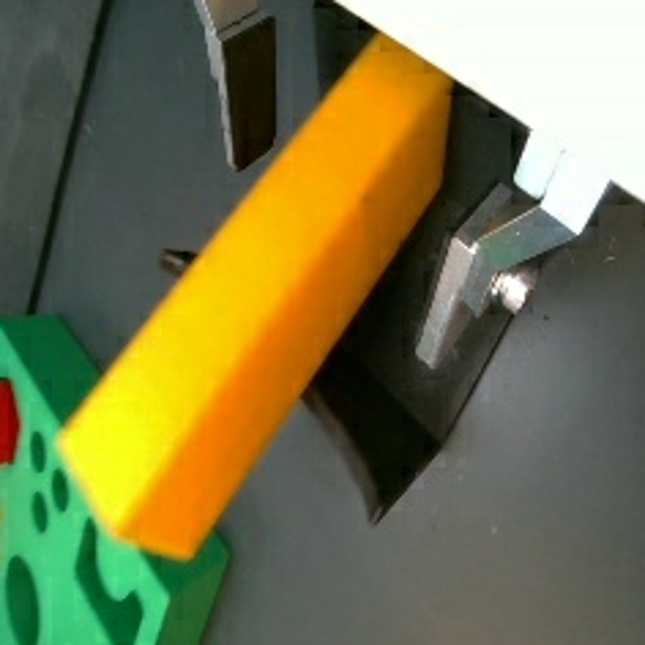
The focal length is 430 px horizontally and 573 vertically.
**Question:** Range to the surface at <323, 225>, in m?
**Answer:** about 0.131 metres

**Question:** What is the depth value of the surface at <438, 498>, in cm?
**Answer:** about 20.0 centimetres

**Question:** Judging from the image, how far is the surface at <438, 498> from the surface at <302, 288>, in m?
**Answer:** about 0.116 metres

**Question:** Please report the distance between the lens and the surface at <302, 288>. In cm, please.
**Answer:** about 12.9 centimetres

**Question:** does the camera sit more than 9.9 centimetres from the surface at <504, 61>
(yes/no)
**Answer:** no

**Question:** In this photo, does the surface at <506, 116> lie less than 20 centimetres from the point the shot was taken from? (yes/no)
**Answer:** yes

